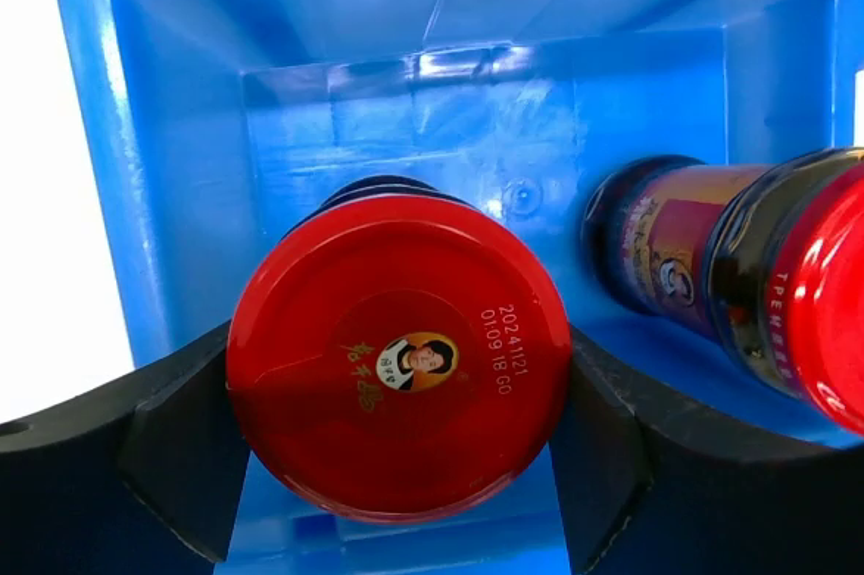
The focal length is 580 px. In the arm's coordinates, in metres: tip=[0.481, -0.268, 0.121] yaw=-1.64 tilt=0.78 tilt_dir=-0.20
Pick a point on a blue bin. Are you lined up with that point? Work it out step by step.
Blue bin: pixel (495, 52)
Going straight down, the gripper lands at: (402, 327)
Error right in the image ≈ 0.046 m
Error up in the image ≈ 0.093 m
Image right, in the arm's axes = (cos(yaw), sin(yaw)) = (cos(-1.64), sin(-1.64)) = (-0.069, -0.998)
Image up, in the arm's axes = (-sin(yaw), cos(yaw)) = (0.998, -0.069)
Move = error right × image right + error up × image up = 0.046 × (-0.069, -0.998) + 0.093 × (0.998, -0.069) = (0.090, -0.052) m
Goal = tip + move = (0.481, -0.268) + (0.090, -0.052) = (0.571, -0.320) m
Distance to move = √(0.090² + (-0.052)²) = 0.104 m
Lined up (within 0.02 m)? 0.104 ≥ 0.02, so no
